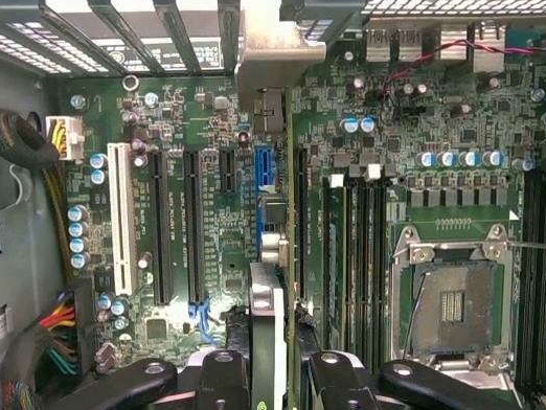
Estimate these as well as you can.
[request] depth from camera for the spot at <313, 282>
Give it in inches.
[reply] 9.9 in.
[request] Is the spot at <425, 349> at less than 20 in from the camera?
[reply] Yep.
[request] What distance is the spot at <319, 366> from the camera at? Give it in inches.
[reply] 4.0 in.
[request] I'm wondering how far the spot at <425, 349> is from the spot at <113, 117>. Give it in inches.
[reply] 9.2 in.
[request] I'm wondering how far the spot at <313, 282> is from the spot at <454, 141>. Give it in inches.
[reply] 4.7 in.
